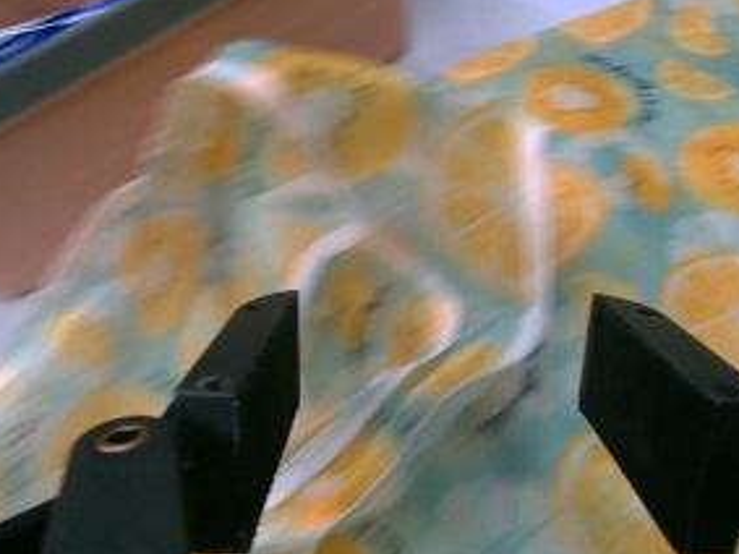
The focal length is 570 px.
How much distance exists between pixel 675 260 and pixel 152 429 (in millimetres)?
166

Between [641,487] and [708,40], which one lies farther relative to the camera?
[708,40]

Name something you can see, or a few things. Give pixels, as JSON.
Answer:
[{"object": "bunched straps", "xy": [408, 330]}]

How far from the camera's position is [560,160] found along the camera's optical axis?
20.1 centimetres

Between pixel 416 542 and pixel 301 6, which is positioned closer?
pixel 416 542

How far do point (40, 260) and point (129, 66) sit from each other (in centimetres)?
9.2

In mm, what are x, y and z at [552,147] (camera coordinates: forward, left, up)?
(205, -67, 47)

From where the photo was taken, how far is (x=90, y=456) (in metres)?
0.062

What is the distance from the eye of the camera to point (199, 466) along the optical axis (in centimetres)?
7.0

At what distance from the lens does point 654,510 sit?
0.079m

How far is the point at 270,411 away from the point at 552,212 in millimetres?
138

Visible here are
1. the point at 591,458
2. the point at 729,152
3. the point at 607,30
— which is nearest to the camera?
the point at 591,458

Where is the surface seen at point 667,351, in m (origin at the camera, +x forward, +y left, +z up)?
(0.079, -0.042, -0.011)

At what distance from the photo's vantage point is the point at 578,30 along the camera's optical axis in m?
0.241

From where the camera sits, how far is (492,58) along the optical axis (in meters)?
0.238

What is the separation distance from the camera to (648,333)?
8.4 cm

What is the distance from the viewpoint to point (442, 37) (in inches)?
11.38

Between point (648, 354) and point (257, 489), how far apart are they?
5.9 cm
